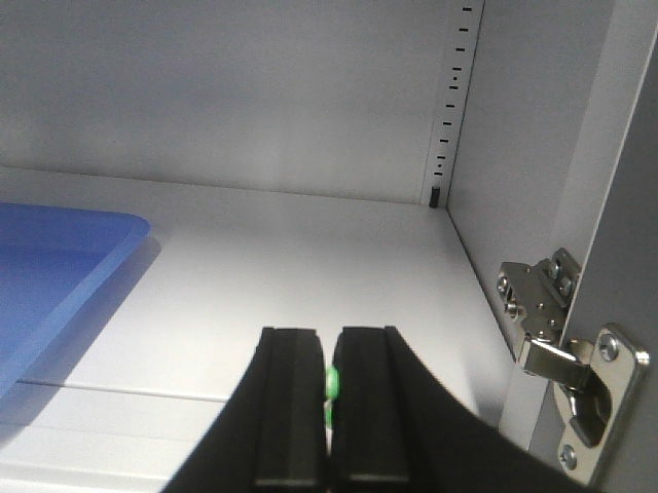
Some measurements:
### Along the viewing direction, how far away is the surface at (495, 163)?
The z-distance from the camera to the surface at (495, 163) is 17.4 inches.

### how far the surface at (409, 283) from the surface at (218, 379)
Taking depth into account, the surface at (409, 283) and the surface at (218, 379) are 7.6 inches apart.

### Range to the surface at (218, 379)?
Relative to the camera, the surface at (218, 379) sits at a depth of 12.3 inches.

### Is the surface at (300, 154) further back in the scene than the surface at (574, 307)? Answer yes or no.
yes

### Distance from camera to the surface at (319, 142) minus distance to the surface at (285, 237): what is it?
The distance from the camera to the surface at (319, 142) exceeds that to the surface at (285, 237) by 3.9 inches.

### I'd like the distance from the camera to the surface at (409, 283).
Seen from the camera, the surface at (409, 283) lies at a depth of 17.3 inches.

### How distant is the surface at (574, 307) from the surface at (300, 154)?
The actual distance between the surface at (300, 154) and the surface at (574, 307) is close to 18.1 inches.

